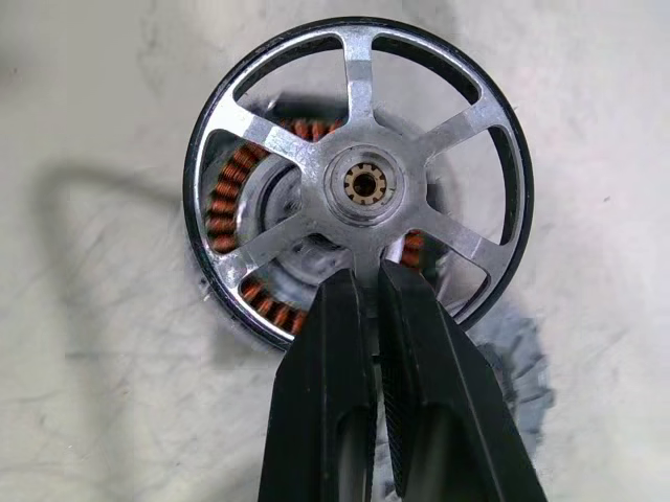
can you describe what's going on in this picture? a black two-jawed gripper is holding a silver spoked rotor with a dark rim by one of its spokes. behind it, a motor part with copper windings sits on a pale, scuffed surface.
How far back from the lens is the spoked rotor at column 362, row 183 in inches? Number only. 3.9
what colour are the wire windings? copper orange
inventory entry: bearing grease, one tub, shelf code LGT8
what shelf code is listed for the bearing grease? LGT8
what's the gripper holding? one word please rotor
